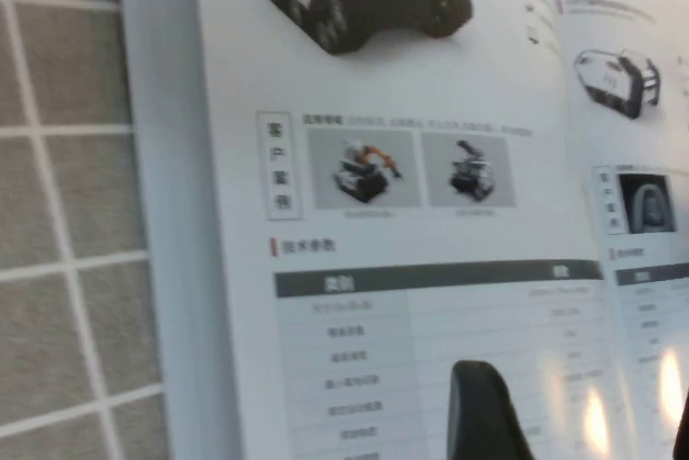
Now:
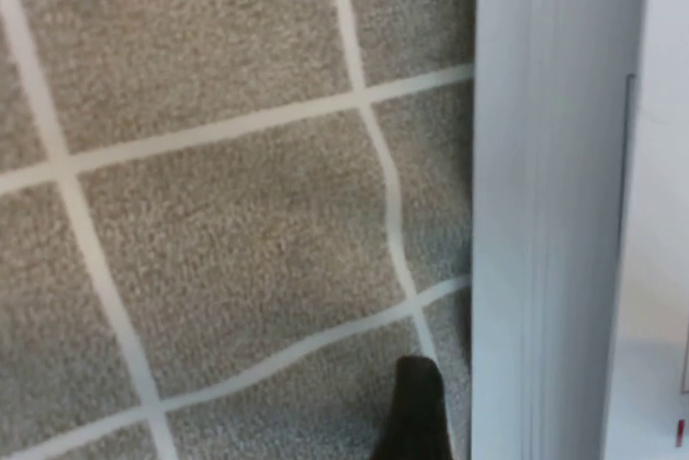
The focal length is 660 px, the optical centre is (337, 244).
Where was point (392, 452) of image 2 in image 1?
on the gripper
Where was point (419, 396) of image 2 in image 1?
on the gripper
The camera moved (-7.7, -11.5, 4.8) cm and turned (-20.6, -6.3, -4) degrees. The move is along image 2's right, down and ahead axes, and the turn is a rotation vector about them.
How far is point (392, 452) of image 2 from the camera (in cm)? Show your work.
Match in image 1: it moves with the camera, so can't triangulate
Depth by eye ≈ 8.2 cm
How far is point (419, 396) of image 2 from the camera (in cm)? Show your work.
Match in image 1: it moves with the camera, so can't triangulate
Depth by eye ≈ 9.6 cm
